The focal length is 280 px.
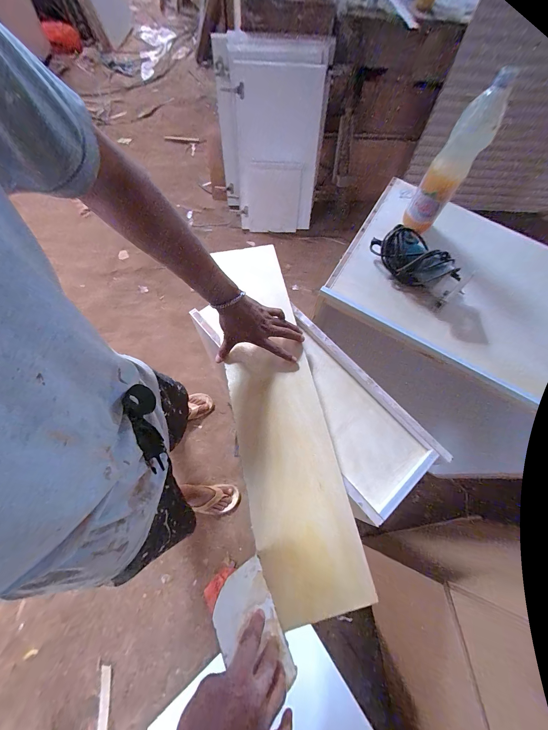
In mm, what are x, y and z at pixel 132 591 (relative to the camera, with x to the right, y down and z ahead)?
(-544, 869, 1059)

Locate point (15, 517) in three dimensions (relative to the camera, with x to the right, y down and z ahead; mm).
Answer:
(-168, 100, 180)

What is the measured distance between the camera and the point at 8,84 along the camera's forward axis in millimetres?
189

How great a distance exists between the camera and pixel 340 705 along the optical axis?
32.16 inches

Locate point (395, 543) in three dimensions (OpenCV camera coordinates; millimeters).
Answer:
(434, 636, 983)

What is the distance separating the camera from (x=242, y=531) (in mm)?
1180

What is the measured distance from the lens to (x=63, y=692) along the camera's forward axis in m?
0.934

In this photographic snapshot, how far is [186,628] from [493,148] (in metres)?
1.713

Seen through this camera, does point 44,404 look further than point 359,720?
No

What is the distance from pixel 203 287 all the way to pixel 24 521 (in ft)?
1.148

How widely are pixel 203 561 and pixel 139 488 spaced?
987 mm

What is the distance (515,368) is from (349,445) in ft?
1.973

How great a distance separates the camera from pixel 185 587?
42.94 inches

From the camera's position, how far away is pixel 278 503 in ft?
1.599

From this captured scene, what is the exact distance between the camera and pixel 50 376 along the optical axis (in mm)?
207

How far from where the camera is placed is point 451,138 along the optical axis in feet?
1.932

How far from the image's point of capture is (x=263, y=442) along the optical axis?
0.525 meters

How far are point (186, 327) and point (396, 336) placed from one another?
1.218m

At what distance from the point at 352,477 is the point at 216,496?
835mm

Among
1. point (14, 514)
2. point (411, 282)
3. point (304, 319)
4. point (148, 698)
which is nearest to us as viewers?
point (14, 514)

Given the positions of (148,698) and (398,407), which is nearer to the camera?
(398,407)

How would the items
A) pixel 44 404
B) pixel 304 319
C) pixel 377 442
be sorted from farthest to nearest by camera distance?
pixel 304 319 > pixel 377 442 > pixel 44 404

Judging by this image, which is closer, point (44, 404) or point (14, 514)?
point (14, 514)
